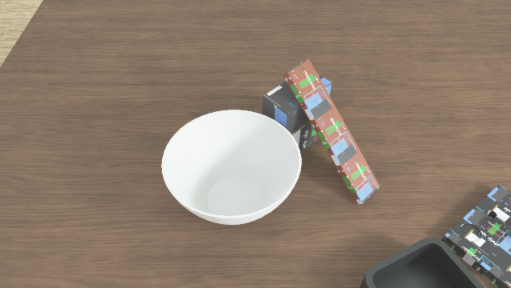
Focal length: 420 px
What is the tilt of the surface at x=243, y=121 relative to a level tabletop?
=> 71°
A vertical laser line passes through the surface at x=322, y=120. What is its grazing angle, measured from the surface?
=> 48°
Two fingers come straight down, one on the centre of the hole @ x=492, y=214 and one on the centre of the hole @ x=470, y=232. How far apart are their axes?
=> 1.9 inches
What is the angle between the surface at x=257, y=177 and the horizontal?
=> 54°
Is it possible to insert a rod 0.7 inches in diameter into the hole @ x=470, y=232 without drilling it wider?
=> Yep
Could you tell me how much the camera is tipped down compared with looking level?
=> 48°
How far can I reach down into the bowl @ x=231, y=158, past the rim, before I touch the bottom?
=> 3.5 inches
